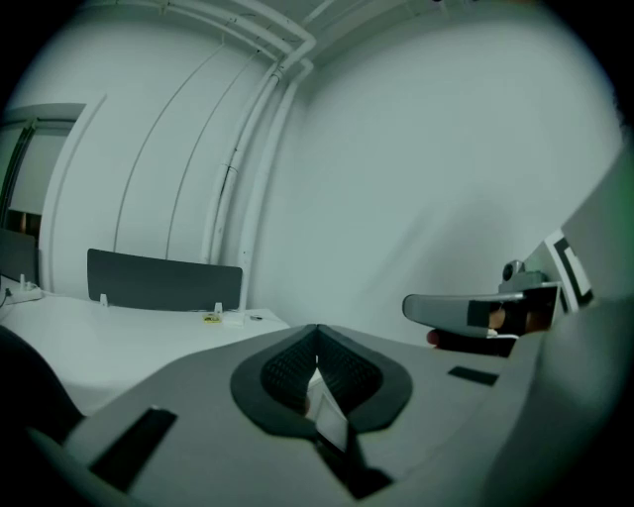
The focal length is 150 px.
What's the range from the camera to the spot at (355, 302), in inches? 23.1 in
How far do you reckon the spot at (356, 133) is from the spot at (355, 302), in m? 0.895 m
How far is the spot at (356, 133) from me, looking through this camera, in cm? 70.5 cm
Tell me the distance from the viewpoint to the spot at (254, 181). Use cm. 84.1 cm
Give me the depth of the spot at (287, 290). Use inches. 36.4 in
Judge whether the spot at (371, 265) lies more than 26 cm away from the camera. Yes
